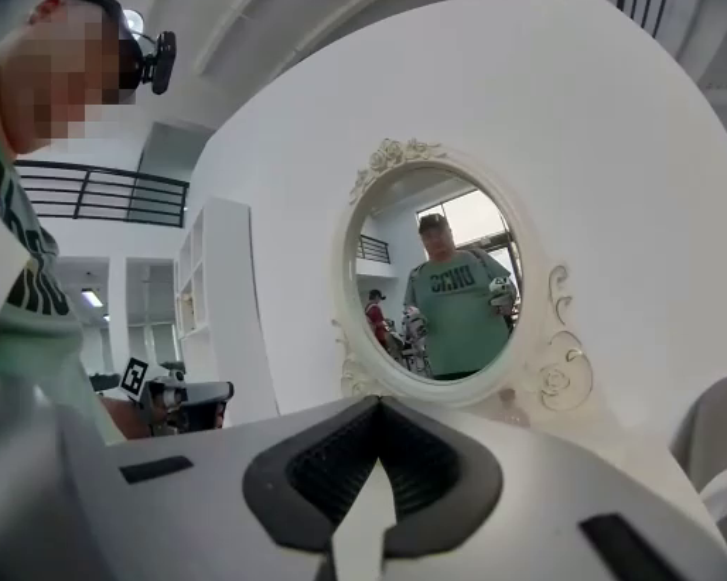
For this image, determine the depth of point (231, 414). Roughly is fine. ~776 millimeters
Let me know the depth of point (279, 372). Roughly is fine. ~930 millimeters
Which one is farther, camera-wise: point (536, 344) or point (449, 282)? point (449, 282)
